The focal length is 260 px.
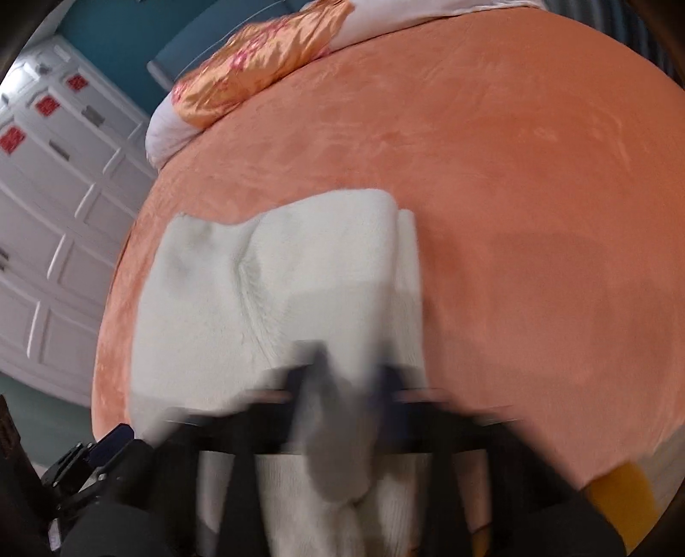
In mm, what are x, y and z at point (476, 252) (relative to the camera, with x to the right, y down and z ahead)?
(90, -18, 159)

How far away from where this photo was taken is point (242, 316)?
0.149 meters

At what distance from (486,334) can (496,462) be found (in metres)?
0.099

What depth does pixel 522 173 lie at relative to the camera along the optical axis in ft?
0.533

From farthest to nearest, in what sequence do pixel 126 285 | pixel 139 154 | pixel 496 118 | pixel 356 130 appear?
pixel 139 154, pixel 126 285, pixel 356 130, pixel 496 118

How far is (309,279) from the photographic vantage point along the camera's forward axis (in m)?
0.145

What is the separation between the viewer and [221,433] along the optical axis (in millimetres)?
63

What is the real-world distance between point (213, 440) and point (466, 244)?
0.576 feet

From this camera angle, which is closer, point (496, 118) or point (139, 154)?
point (496, 118)

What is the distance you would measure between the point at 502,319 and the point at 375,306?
0.262 feet

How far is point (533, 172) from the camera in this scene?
0.158 metres

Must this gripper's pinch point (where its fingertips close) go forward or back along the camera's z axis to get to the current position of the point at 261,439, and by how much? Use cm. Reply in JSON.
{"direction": "back", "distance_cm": 6.7}

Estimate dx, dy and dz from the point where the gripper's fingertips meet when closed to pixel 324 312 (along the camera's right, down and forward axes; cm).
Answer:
(-1.0, -2.0, 0.1)

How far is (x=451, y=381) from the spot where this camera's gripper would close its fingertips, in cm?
6.5

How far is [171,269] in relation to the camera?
20.3cm

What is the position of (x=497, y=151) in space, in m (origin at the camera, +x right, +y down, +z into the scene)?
(0.136, -0.112, 0.182)

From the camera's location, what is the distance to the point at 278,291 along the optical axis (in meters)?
0.151

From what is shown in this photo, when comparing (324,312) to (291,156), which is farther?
(291,156)

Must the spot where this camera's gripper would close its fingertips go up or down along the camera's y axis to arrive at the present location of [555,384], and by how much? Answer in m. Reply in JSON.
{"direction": "down", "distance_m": 0.022}

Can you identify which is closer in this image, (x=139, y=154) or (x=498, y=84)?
(x=498, y=84)

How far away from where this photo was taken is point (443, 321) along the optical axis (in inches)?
5.96

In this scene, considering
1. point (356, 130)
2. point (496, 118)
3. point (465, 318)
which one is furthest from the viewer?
point (356, 130)

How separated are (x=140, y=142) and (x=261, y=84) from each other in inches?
58.01

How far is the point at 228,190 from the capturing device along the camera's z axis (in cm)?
38.3

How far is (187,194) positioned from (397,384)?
60.5cm

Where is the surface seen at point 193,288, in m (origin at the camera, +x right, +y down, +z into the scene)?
(-0.114, 0.007, 0.181)

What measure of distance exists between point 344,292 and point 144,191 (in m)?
1.939
